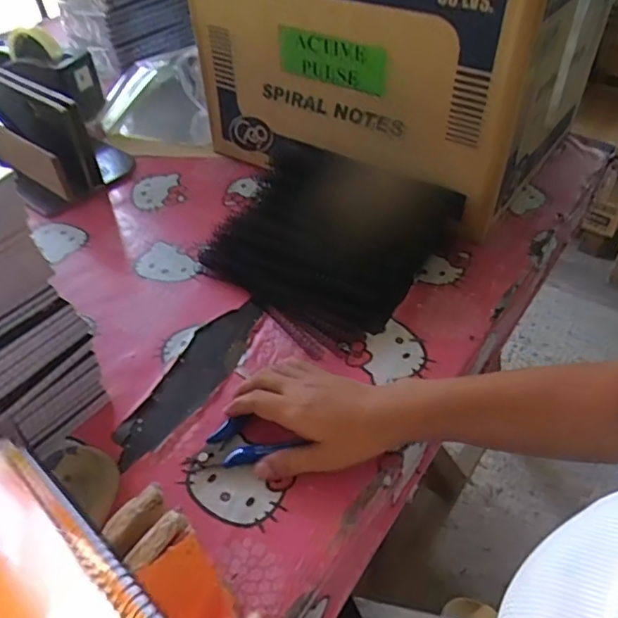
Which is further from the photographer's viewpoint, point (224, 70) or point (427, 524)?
point (427, 524)

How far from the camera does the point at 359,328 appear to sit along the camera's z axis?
54.1cm

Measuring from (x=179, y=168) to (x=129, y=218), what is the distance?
121mm

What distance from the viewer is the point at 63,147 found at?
0.704 m

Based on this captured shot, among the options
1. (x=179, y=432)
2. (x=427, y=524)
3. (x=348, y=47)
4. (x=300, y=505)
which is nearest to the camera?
(x=300, y=505)

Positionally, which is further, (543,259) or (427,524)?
(427,524)

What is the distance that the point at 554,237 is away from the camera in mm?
643

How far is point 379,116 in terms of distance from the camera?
609 millimetres

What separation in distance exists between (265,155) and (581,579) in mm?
638

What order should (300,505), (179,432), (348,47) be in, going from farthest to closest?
(348,47) → (179,432) → (300,505)

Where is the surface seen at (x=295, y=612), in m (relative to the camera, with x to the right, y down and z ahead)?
(-0.009, 0.202, 0.368)

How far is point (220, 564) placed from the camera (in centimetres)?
39.2

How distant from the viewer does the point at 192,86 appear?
2.959 feet

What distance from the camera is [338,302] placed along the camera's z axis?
544 millimetres

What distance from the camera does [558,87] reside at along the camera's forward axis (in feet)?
2.159

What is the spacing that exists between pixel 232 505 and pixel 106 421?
142 mm

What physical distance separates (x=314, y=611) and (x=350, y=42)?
53.1cm

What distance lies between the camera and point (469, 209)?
62.5 cm

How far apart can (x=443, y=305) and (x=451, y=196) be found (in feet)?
0.413

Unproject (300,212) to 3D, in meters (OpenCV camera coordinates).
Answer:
(-0.009, -0.110, 0.631)

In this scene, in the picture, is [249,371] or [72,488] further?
[249,371]

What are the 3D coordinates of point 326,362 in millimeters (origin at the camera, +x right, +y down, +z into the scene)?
(17, 51, 521)

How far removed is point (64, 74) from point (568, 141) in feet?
2.511
